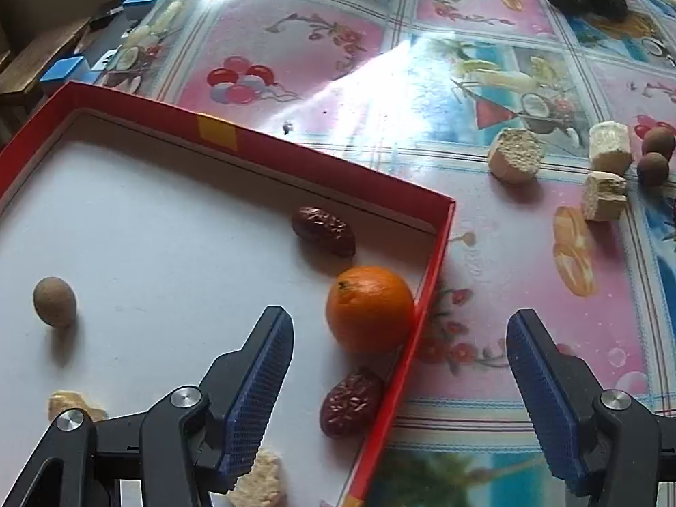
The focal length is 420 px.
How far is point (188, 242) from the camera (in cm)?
18.3
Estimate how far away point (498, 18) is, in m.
0.342
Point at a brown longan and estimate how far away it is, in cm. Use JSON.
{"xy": [54, 301], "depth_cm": 13.6}
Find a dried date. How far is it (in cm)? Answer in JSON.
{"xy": [324, 232], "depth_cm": 18.1}
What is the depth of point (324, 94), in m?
0.269
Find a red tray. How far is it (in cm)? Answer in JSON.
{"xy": [63, 153], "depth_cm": 20.4}
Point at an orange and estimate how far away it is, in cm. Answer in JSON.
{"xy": [370, 308], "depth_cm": 14.6}
